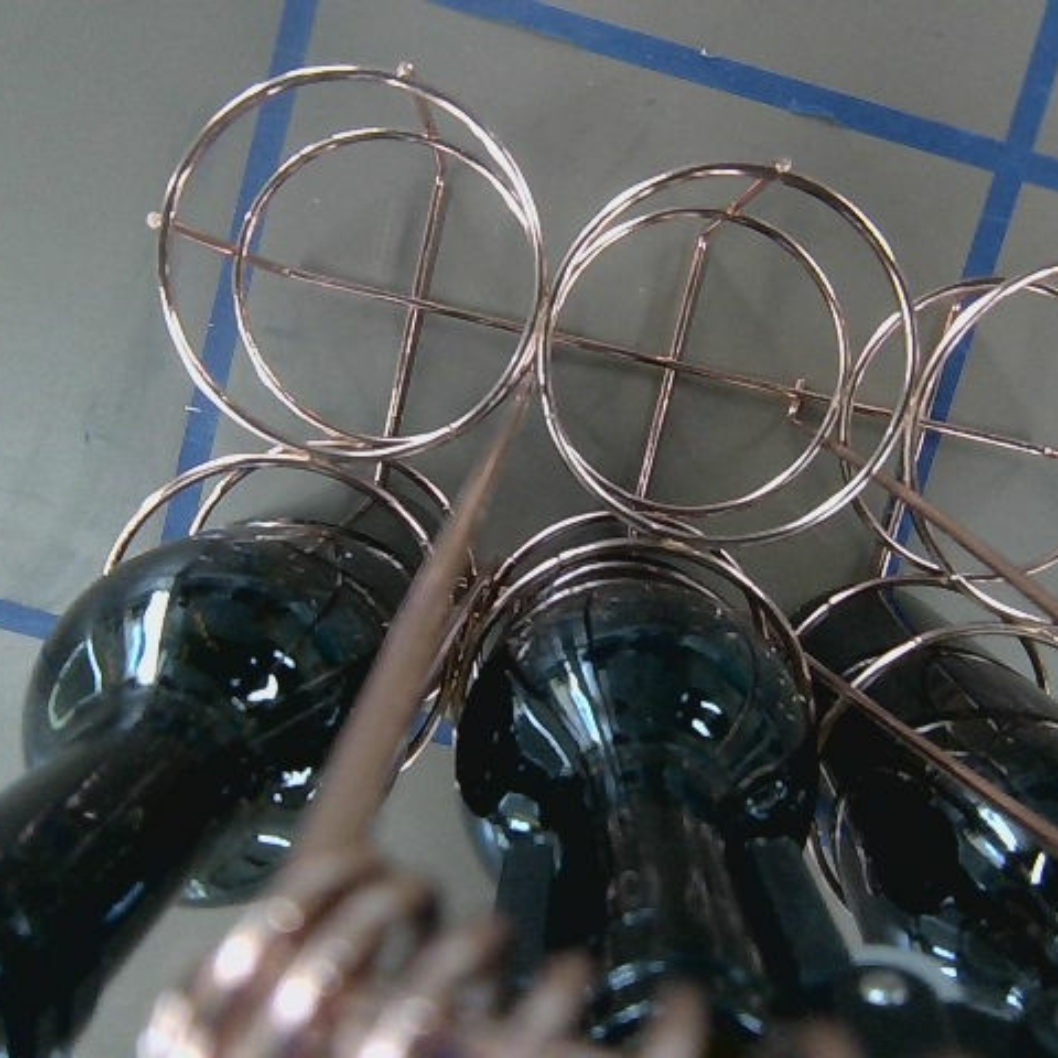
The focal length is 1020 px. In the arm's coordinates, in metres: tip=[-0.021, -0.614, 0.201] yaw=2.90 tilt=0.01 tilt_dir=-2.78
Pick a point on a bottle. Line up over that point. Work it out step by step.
Bottle: pixel (195, 684)
Where the gripper would land: (605, 646)
Error right in the image ≈ -0.075 m
Error up in the image ≈ 0.033 m (measured in the arm's xy plane; from this camera angle, the point appears below the landing spot)
Image right, in the arm's axes = (cos(yaw), sin(yaw)) = (cos(2.90), sin(2.90)) = (-0.971, 0.239)
Image up, in the arm's axes = (-sin(yaw), cos(yaw)) = (-0.239, -0.971)
Move = error right × image right + error up × image up = -0.075 × (-0.971, 0.239) + 0.033 × (-0.239, -0.971) = (0.065, -0.050) m
New position = tip + move = (-0.021, -0.614) + (0.065, -0.050) = (0.044, -0.664) m
Length of the move = √(0.065² + (-0.050)²) = 0.082 m
Lined up before the move (within 0.02 m)? 0.082 ≥ 0.02, so no
